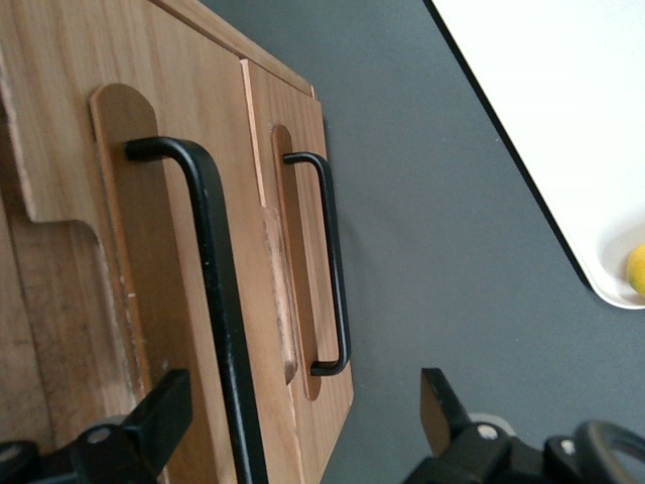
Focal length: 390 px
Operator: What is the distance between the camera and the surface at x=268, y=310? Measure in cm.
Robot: ~24.7 centimeters.
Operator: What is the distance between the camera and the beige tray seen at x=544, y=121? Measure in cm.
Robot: ~33.8 centimeters.
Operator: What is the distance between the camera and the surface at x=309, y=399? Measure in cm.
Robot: ~29.3 centimeters.
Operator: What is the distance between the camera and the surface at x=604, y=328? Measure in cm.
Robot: ~35.3 centimeters.
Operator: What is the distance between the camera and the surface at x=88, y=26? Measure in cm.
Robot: ~13.5 centimeters.
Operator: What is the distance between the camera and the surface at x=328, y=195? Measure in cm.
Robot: ~27.4 centimeters.
